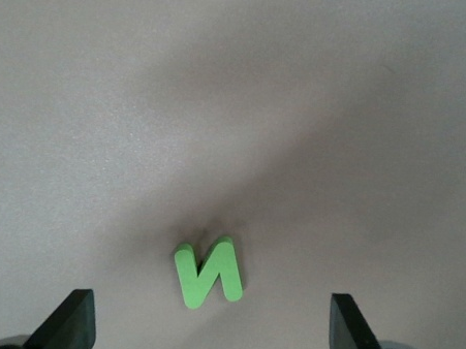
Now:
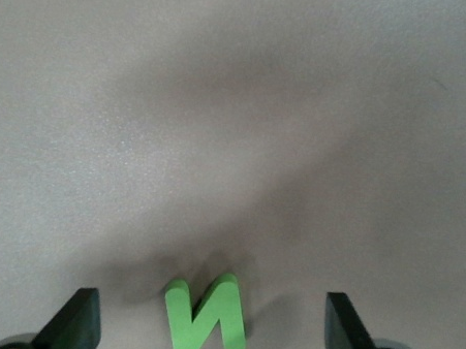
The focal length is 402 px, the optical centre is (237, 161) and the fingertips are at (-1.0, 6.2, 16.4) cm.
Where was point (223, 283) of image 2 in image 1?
[221, 243]
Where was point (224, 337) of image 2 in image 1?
[224, 287]
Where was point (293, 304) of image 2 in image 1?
[280, 258]
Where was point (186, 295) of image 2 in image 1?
[191, 256]
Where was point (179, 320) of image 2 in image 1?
[187, 276]
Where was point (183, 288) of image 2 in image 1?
[188, 250]
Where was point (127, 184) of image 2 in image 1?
[137, 168]
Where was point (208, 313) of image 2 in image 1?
[210, 268]
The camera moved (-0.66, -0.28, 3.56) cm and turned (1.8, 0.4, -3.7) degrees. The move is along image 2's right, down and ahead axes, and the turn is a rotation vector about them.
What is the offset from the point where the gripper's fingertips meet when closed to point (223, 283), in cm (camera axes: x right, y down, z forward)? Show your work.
Same point in image 1: (221, 243)
Lens distortion: small
Without the rotation = (221, 243) rotated by (-1.8, -0.4, 3.7) degrees = (212, 255)
Disparity in y = 255 − 283 = -28 px
Pixels from centre = 255 − 161 = 94 px
Depth = (focal length × move down − pixels from centre × move ahead) / disparity = (402 × (-0.28) − 94 × 3.56) / (-28) = (-112.56 − 334.64) / (-28) = -447.2 / (-28) = 16.0 cm
Right of the camera = (x − centre x) × depth / focal length = (223 − 237) × 16.0 / 402 = -0.6 cm
Down from the camera = (y − centre y) × depth / focal length = (283 − 161) × 16.0 / 402 = 4.9 cm
Offset = (right, down, depth) − fingertips = (-0.6, 4.9, 16.0) − (-1.0, 6.2, 16.4) = (0.4, -1.3, -0.4) cm
Between the fingers? maybe
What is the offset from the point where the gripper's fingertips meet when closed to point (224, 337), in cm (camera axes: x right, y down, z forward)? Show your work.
Same point in image 1: (224, 287)
Lens distortion: small
Without the rotation = (224, 287) rotated by (-1.8, -0.4, 3.7) degrees = (212, 300)
Disparity in y = 300 − 337 = -37 px
Pixels from centre = 300 − 161 = 139 px
Depth = (focal length × move down − pixels from centre × move ahead) / disparity = (402 × (-0.28) − 139 × 3.56) / (-37) = (-112.56 − 494.84) / (-37) = -607.4 / (-37) = 16.4 cm
Right of the camera = (x − centre x) × depth / focal length = (224 − 237) × 16.4 / 402 = -0.5 cm
Down from the camera = (y − centre y) × depth / focal length = (337 − 161) × 16.4 / 402 = 7.2 cm
Offset = (right, down, depth) − fingertips = (-0.5, 7.2, 16.4) − (-1.0, 6.2, 16.4) = (0.5, 1.0, 0.0) cm
Between the fingers? maybe
